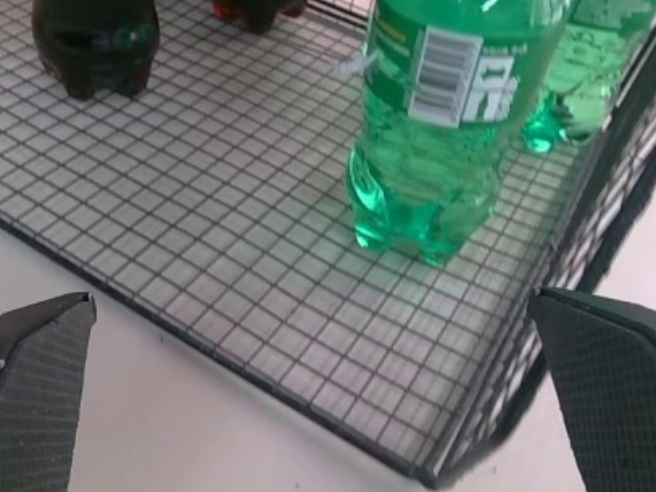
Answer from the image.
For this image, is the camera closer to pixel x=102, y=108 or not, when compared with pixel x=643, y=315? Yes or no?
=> No
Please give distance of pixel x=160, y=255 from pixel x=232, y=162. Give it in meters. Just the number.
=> 0.072
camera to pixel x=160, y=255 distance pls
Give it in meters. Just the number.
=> 0.253
